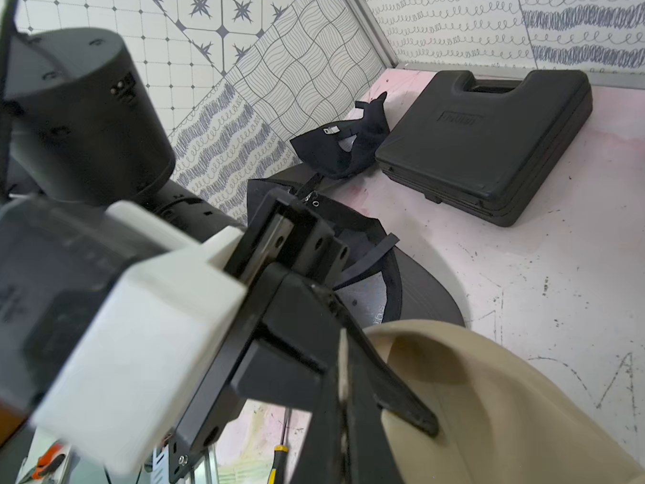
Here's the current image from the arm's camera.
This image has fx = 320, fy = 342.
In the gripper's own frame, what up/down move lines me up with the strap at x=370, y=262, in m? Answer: down 0.160 meters
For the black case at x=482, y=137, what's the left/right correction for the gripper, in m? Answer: right 0.176 meters
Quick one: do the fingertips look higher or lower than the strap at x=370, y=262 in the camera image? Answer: lower
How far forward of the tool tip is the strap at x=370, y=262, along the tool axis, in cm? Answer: 27.2 centimeters
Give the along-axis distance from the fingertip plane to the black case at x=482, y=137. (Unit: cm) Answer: 33.2 centimeters
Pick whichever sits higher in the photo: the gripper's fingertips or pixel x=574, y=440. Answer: the gripper's fingertips
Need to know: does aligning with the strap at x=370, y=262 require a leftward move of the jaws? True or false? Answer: false
